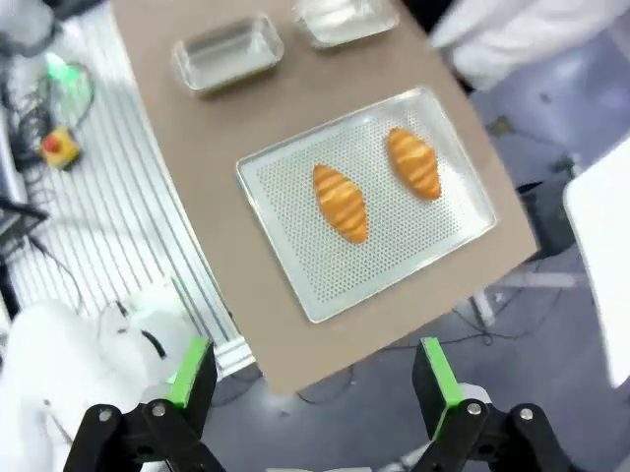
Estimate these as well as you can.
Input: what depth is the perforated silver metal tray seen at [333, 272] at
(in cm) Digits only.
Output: 60.1
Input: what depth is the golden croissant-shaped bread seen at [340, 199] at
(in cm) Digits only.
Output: 56.5
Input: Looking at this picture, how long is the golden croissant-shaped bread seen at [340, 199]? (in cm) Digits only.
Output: 13.1
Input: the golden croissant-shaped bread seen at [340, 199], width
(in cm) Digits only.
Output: 6.9
